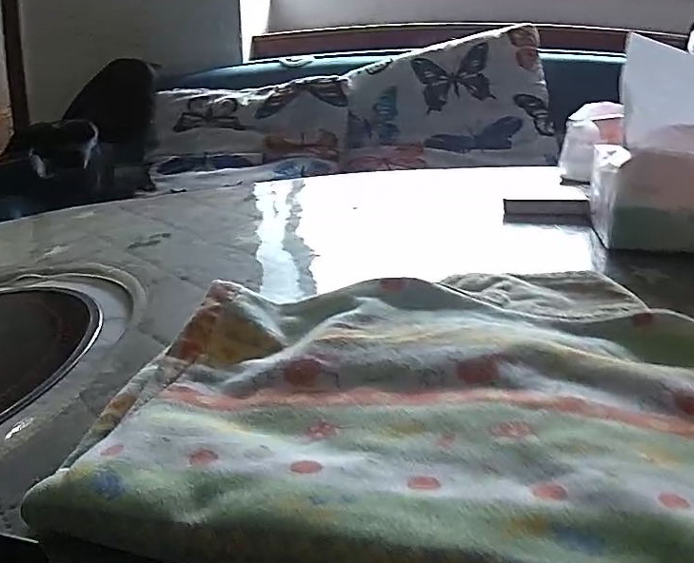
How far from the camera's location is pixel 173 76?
7.105 feet

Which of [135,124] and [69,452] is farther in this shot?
[135,124]

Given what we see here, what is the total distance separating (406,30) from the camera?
94.95 inches

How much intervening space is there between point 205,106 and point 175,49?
331 millimetres

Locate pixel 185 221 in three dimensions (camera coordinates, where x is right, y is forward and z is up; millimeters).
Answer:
(-134, 576, 53)

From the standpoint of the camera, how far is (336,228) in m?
0.509

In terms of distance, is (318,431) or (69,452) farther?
(69,452)

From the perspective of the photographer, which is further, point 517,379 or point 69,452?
point 69,452

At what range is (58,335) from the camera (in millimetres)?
391

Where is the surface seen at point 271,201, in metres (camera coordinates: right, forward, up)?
(-0.065, 0.607, 0.070)

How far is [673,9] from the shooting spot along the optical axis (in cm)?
252.0

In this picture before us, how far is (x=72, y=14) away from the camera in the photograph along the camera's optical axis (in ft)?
7.024

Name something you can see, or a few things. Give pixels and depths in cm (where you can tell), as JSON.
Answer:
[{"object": "glass-topped table", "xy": [395, 212]}, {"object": "folded garment", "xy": [492, 459], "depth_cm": 19.9}, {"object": "tissue box", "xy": [681, 203], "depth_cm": 40.2}]

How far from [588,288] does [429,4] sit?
255.6 centimetres

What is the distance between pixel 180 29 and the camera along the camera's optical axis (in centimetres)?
215.2

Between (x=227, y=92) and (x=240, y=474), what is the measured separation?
6.363 feet

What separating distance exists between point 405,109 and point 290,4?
104.4cm

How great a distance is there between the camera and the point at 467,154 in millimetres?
1910
